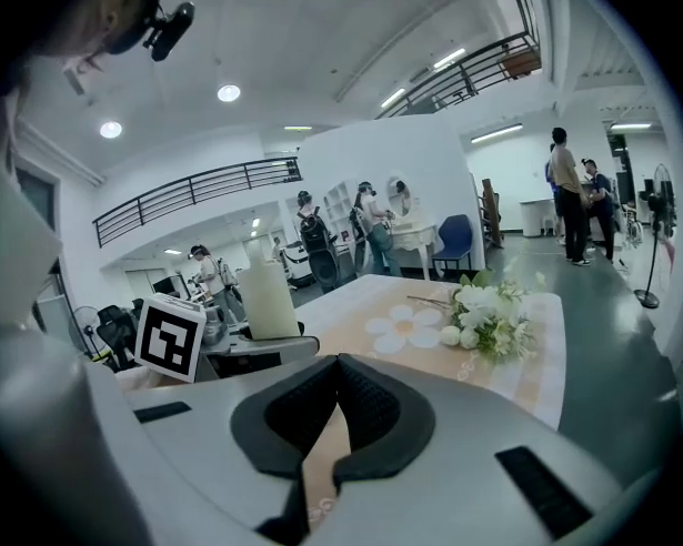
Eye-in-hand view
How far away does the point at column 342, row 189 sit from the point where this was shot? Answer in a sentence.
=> The estimated depth of the point at column 342, row 189 from the camera is 2.99m.
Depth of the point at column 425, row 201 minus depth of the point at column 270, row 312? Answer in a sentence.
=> Relative to the point at column 270, row 312, the point at column 425, row 201 is further back by 1.86m.
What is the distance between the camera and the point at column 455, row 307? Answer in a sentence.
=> The point at column 455, row 307 sits 0.27m from the camera.
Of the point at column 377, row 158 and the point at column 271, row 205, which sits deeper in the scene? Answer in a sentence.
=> Of the point at column 377, row 158 and the point at column 271, row 205, the one with the larger depth is the point at column 271, row 205.
